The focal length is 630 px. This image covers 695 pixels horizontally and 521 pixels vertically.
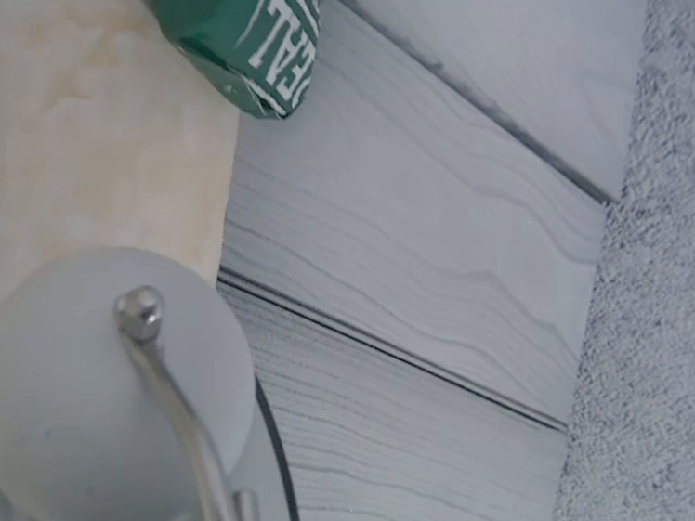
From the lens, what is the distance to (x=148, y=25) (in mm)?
262

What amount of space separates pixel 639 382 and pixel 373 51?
0.304 metres

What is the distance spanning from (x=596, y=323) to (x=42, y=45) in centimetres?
43.8

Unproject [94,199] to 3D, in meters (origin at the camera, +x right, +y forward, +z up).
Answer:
(-0.110, 0.255, 0.024)

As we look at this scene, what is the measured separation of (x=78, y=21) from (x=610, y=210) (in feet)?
1.347

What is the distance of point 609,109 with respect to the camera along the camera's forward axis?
496 millimetres

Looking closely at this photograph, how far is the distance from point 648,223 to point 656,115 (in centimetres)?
7.4

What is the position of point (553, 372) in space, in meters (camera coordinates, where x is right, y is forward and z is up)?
(0.149, 0.508, -0.076)

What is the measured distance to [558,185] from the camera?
18.63 inches

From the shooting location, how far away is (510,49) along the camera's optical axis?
425 mm

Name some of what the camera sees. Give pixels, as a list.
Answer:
- alarm (102, 421)

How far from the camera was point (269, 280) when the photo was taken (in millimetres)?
388

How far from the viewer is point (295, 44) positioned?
0.978 feet

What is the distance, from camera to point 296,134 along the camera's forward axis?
37.0 centimetres

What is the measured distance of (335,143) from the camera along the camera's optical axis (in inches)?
14.84

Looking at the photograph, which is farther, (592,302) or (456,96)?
(592,302)

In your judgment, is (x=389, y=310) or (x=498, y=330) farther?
(x=498, y=330)

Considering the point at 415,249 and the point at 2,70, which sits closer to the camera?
the point at 2,70
